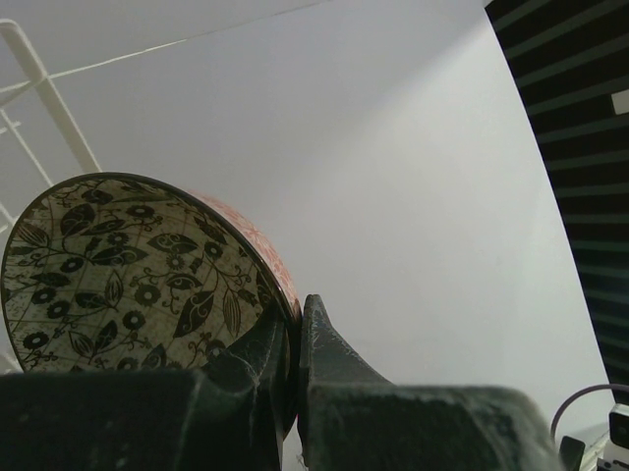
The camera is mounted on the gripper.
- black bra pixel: Not visible
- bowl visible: Yes
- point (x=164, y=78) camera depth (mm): 525
